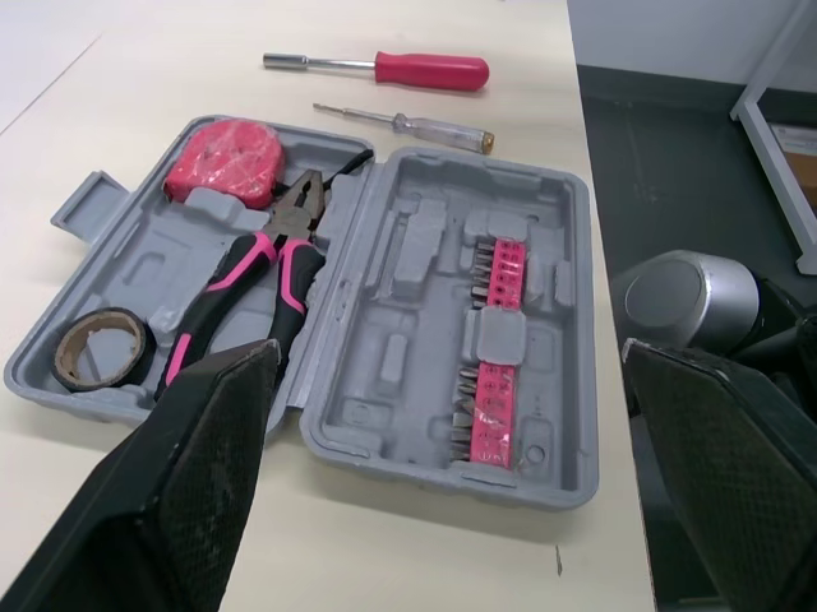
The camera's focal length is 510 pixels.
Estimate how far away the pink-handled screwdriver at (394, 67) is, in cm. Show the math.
Real span ≈ 17.5 cm
Endpoints: (263, 58), (488, 75)
Apparent span = √((488 - 263)² + (75 - 58)²) = 226 px
Distance = focal length · real span / apparent span = 510 · 17.5 / 226 = 39.5 cm
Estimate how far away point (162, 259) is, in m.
0.261
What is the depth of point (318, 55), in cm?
40.8
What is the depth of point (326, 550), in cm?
19.3
